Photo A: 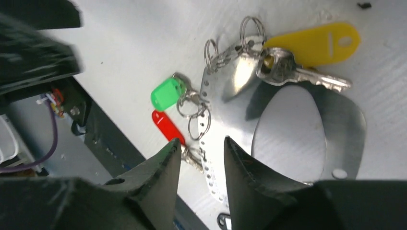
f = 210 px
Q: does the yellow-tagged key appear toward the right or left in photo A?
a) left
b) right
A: b) right
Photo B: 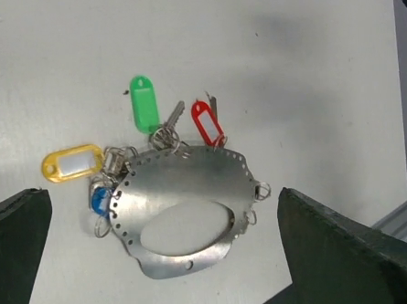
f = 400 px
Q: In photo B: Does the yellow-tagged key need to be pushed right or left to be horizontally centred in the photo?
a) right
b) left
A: a) right
